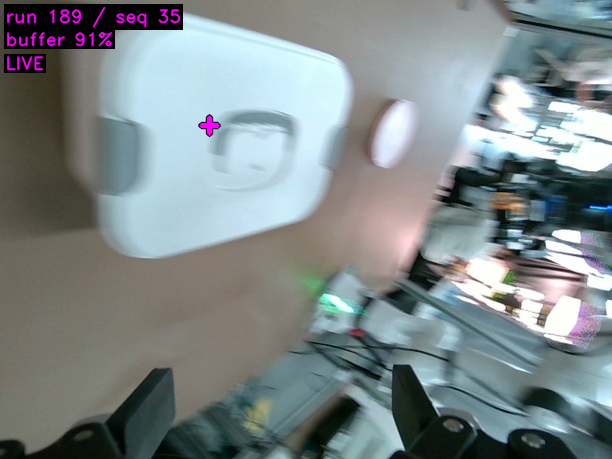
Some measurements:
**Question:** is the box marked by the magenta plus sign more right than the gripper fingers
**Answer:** No

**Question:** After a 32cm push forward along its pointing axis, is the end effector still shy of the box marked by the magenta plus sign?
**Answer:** No

